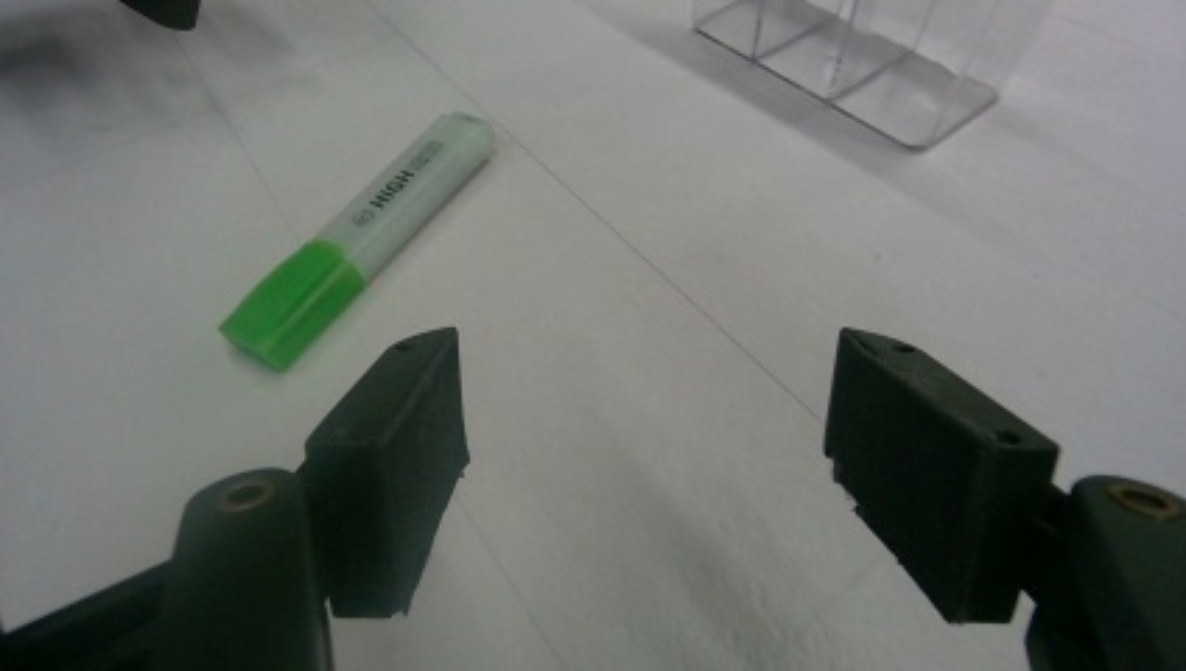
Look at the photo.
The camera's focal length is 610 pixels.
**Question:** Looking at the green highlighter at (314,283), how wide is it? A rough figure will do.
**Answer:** Approximately 2 cm

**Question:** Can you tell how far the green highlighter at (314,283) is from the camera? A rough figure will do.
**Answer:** Approximately 19 cm

